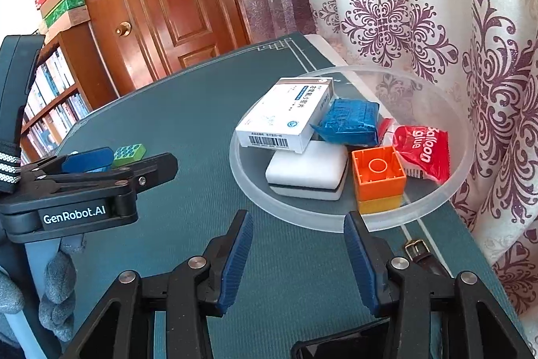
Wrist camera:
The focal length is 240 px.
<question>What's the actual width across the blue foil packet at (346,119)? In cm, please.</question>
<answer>Somewhere near 4.7 cm.</answer>
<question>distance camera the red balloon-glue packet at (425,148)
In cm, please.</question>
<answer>Maybe 17.7 cm.</answer>
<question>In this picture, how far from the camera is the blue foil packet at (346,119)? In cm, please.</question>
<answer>19.3 cm from the camera.</answer>
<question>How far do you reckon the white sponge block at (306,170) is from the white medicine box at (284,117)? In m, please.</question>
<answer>Best guess: 0.052 m.</answer>
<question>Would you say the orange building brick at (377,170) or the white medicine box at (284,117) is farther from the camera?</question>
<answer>The white medicine box is deeper.</answer>
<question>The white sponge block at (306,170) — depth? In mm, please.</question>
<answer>Maybe 186 mm.</answer>
